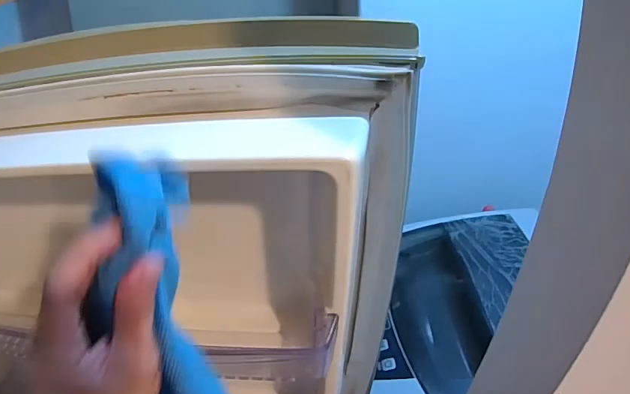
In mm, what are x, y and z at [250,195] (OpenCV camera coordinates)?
(-52, -1, 372)

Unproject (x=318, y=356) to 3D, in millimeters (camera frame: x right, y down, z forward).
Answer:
(5, 131, 363)

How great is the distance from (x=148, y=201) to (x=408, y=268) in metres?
0.78

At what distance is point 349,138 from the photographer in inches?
11.75

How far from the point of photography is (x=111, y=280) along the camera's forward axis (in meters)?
0.20

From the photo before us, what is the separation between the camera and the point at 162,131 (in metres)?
0.30

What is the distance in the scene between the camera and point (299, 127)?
0.986 ft

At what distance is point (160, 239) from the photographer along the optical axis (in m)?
0.21

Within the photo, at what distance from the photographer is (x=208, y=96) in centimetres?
31.1

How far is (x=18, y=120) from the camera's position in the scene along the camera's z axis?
309 millimetres

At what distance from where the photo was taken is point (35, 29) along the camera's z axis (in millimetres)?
1022

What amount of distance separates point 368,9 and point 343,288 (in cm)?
67.6

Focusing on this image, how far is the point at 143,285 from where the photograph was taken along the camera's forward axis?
19.7 centimetres

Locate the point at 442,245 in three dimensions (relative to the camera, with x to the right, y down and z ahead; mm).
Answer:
(270, 100, 936)
